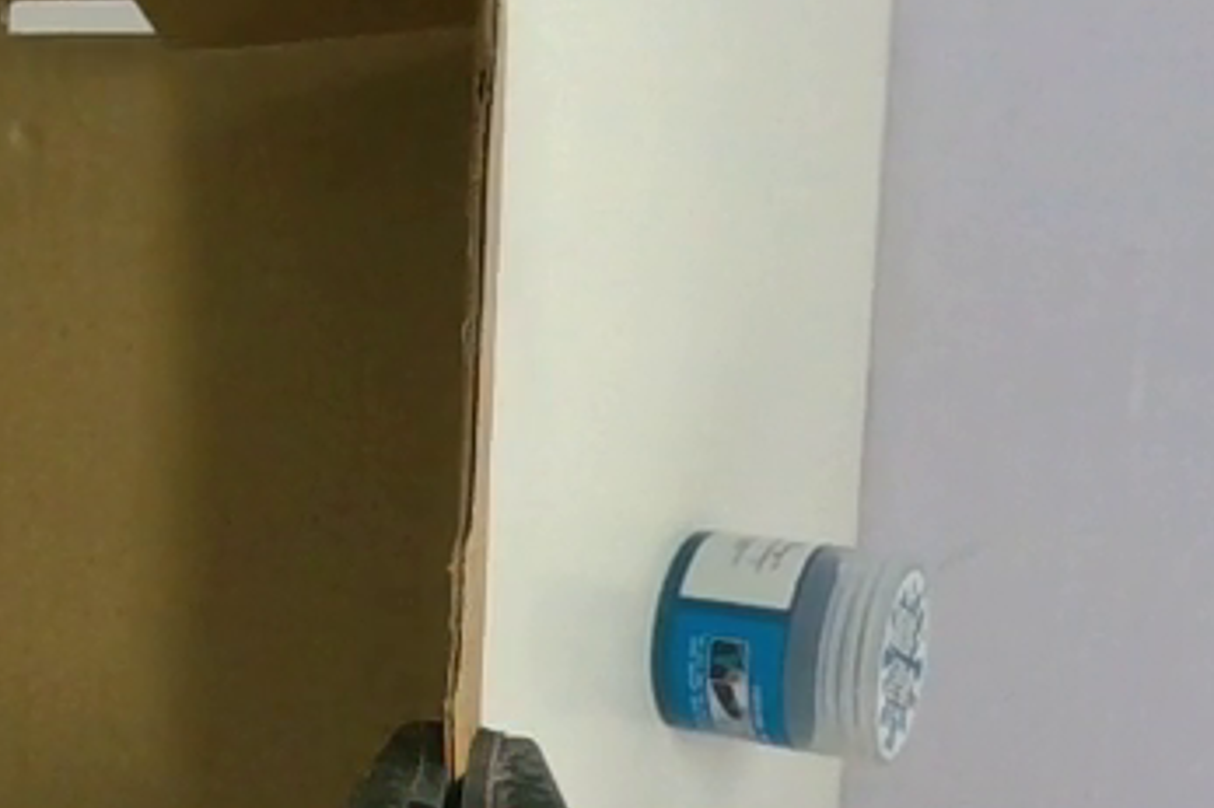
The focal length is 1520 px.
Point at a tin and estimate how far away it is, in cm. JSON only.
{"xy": [792, 645], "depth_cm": 44.3}
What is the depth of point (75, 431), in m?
0.195
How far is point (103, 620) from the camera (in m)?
0.196
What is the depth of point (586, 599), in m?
0.417
